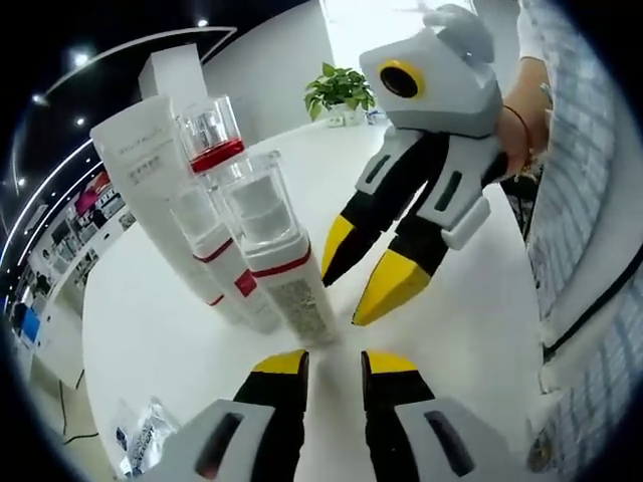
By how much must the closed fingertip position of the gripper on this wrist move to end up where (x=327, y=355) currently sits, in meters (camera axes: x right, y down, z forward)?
(0.000, 0.016, 0.003)

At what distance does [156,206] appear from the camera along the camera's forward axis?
9.1 cm

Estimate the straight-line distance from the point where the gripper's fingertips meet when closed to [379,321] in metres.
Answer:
0.039

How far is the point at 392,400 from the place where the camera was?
6.3 centimetres

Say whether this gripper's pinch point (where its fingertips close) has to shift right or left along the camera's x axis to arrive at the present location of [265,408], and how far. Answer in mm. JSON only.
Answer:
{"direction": "left", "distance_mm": 21}

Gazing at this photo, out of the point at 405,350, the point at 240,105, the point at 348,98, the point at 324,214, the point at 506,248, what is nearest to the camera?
the point at 405,350

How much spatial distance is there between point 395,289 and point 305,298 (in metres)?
0.044

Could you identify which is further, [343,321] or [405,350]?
[343,321]

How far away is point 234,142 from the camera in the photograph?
0.411ft

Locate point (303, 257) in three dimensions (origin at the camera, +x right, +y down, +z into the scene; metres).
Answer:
(-0.012, 0.002, 0.089)

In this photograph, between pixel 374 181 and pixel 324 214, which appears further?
pixel 324 214

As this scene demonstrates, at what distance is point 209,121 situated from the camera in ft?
0.360

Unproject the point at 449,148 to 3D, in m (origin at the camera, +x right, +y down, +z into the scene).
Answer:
(0.066, -0.060, 0.095)

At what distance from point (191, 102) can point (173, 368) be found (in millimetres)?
2925

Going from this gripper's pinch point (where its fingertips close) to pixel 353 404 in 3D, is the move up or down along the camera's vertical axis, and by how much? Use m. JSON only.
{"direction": "down", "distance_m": 0.036}

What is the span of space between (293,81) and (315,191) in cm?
266.2

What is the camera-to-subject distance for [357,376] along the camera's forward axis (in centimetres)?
11.3

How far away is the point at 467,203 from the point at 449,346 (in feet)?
0.297

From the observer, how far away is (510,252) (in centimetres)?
15.7

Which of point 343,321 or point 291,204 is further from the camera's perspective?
point 291,204

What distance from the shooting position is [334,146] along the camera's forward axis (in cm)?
58.0

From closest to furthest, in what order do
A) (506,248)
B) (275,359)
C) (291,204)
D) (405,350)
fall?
(275,359) < (405,350) < (506,248) < (291,204)

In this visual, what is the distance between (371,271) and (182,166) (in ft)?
0.547

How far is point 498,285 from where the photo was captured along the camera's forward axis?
0.136 m

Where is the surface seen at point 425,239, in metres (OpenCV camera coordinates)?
(0.045, -0.007, 0.094)

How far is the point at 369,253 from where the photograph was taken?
0.641 feet

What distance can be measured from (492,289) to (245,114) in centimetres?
346.1
